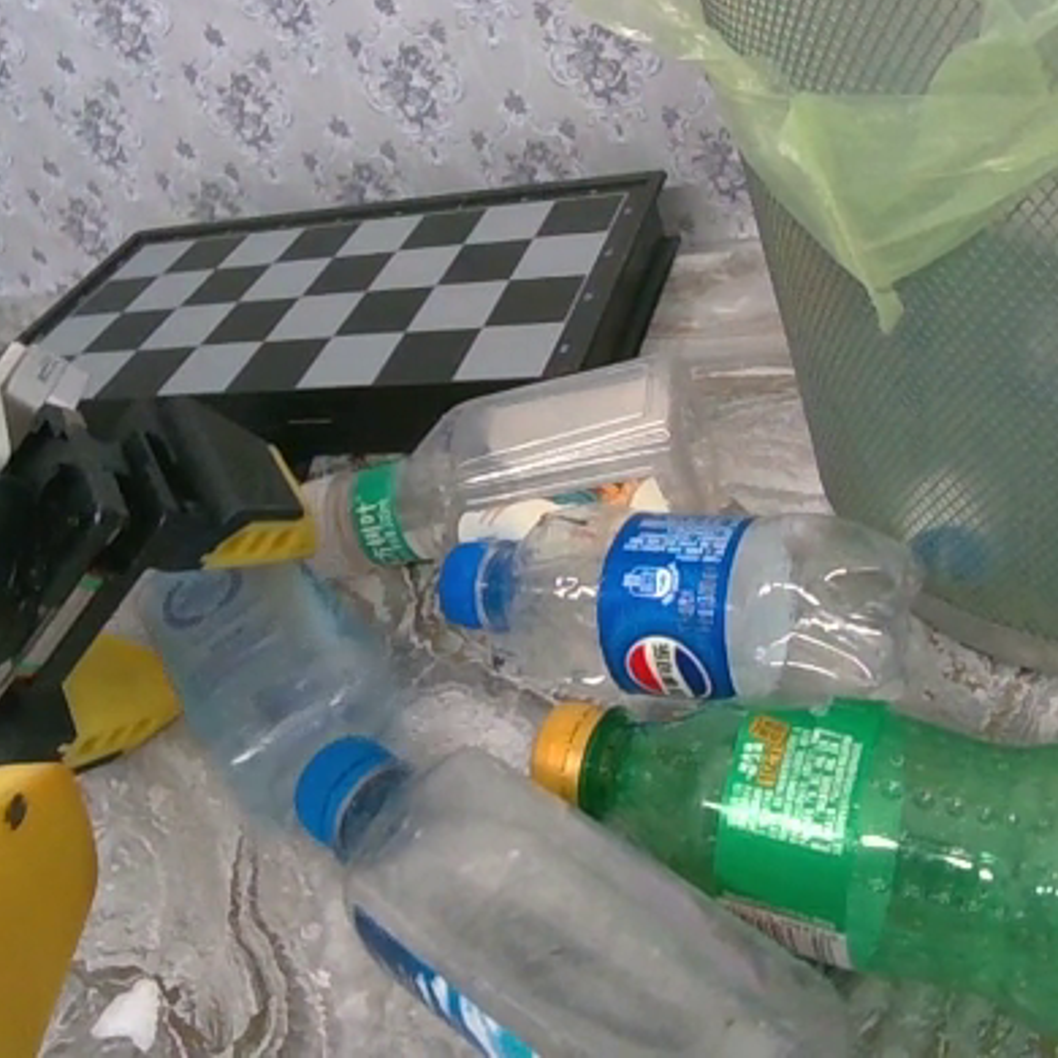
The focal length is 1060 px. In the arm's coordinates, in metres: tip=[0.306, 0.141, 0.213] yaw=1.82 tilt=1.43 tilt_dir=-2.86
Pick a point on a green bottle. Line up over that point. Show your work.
Green bottle: at (902, 847)
Going straight down, the gripper lands: below the image
Gap right in the image ~ 0.030 m
Gap up in the image ~ 0.079 m
Image right, in the arm's axes = (cos(yaw), sin(yaw)) = (cos(1.82), sin(1.82)) = (-0.247, 0.969)
Image up, in the arm's axes = (-sin(yaw), cos(yaw)) = (-0.969, -0.247)
Move = gap right * image right + gap up * image up = 0.030 * (-0.247, 0.969) + 0.079 * (-0.969, -0.247) = (-0.084, 0.010) m
Goal = tip + move = (0.306, 0.141) + (-0.084, 0.010) = (0.222, 0.151) m
Distance to move = sqrt((-0.084)**2 + 0.010**2) = 0.085 m
Lined up to begin with (within 0.02 m)? 0.085 >= 0.02, so no
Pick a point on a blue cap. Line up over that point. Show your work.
Blue cap: at (345, 760)
Going straight down, the gripper lands: below the image
Gap right in the image ~ -0.114 m
Gap up in the image ~ 0.137 m
Image right, in the arm's axes = (cos(yaw), sin(yaw)) = (cos(1.82), sin(1.82)) = (-0.247, 0.969)
Image up, in the arm's axes = (-sin(yaw), cos(yaw)) = (-0.969, -0.247)
Move = gap right * image right + gap up * image up = -0.114 * (-0.247, 0.969) + 0.137 * (-0.969, -0.247) = (-0.105, -0.144) m
Goal = tip + move = (0.306, 0.141) + (-0.105, -0.144) = (0.201, -0.003) m
Distance to move = sqrt((-0.105)**2 + (-0.144)**2) = 0.178 m
Lined up to begin with (within 0.02 m)? 0.178 >= 0.02, so no
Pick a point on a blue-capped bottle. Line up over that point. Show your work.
Blue-capped bottle: at (695, 609)
Going straight down, the gripper lands: below the image
Gap right in the image ~ -0.008 m
Gap up in the image ~ 0.162 m
Image right, in the arm's axes = (cos(yaw), sin(yaw)) = (cos(1.82), sin(1.82)) = (-0.247, 0.969)
Image up, in the arm's axes = (-sin(yaw), cos(yaw)) = (-0.969, -0.247)
Move = gap right * image right + gap up * image up = -0.008 * (-0.247, 0.969) + 0.162 * (-0.969, -0.247) = (-0.155, -0.048) m
Goal = tip + move = (0.306, 0.141) + (-0.155, -0.048) = (0.151, 0.093) m
Distance to move = sqrt((-0.155)**2 + (-0.048)**2) = 0.162 m
Lined up to begin with (within 0.02 m)? 0.162 >= 0.02, so no
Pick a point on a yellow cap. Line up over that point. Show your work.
Yellow cap: at (557, 758)
Going straight down, the gripper lands: below the image
Gap right in the image ~ -0.051 m
Gap up in the image ~ 0.127 m
Image right, in the arm's axes = (cos(yaw), sin(yaw)) = (cos(1.82), sin(1.82)) = (-0.247, 0.969)
Image up, in the arm's axes = (-sin(yaw), cos(yaw)) = (-0.969, -0.247)
Move = gap right * image right + gap up * image up = -0.051 * (-0.247, 0.969) + 0.127 * (-0.969, -0.247) = (-0.110, -0.081) m
Goal = tip + move = (0.306, 0.141) + (-0.110, -0.081) = (0.196, 0.060) m
Distance to move = sqrt((-0.110)**2 + (-0.081)**2) = 0.137 m
Lined up to begin with (within 0.02 m)? 0.137 >= 0.02, so no
